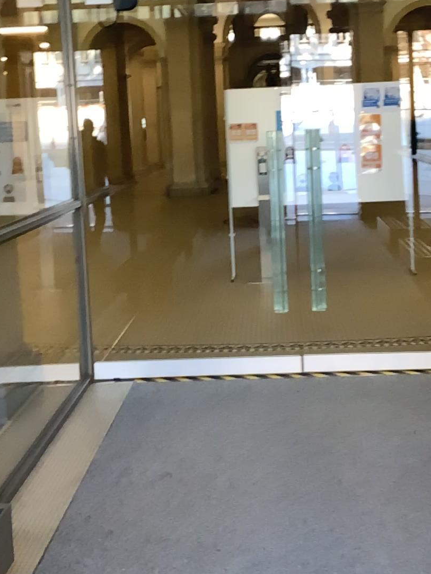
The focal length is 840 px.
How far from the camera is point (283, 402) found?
4768 millimetres

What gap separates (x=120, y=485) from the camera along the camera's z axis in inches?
151

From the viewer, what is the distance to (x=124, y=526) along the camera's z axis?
137 inches

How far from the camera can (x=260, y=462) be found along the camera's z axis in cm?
401

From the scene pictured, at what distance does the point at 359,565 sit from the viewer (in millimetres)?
3078

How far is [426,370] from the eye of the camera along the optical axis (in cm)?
497

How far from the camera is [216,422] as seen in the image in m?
4.56

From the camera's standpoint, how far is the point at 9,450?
414 cm

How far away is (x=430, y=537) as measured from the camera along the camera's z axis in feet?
10.6
